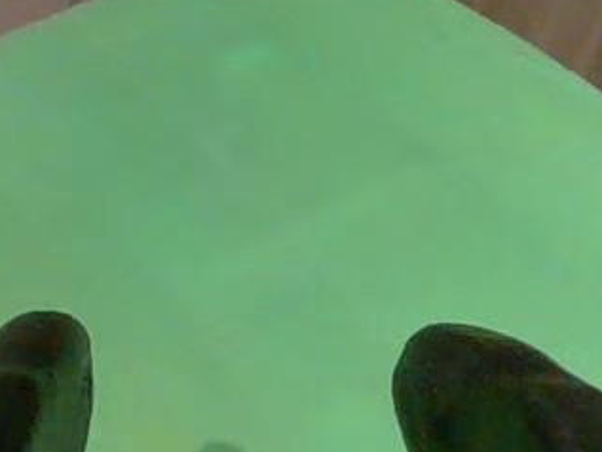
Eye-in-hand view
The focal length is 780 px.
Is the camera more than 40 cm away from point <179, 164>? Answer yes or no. No.
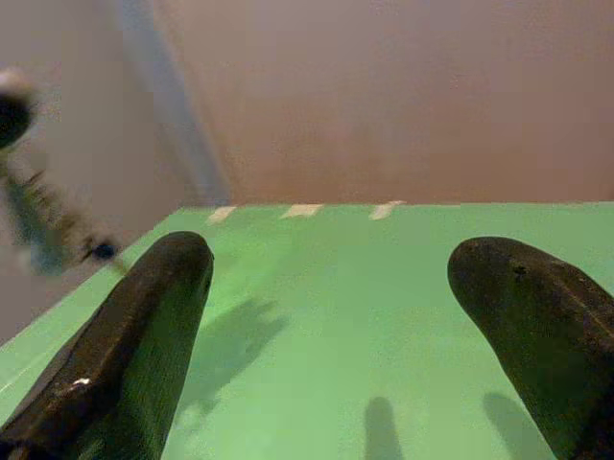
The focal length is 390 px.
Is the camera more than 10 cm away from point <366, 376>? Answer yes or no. Yes.
